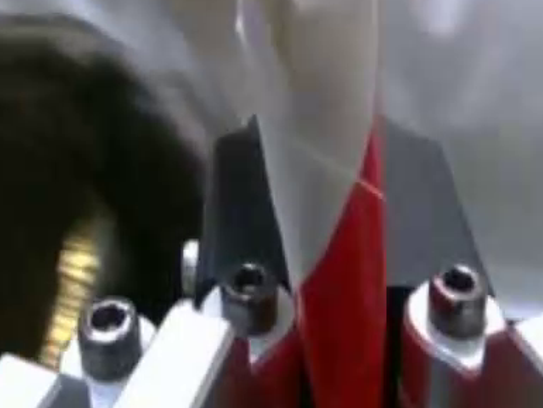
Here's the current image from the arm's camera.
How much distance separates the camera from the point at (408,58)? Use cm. 34.7
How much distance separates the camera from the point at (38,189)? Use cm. 38.3
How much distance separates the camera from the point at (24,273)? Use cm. 39.6
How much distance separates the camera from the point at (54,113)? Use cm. 36.4
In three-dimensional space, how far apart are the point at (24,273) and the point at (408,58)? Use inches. 9.2
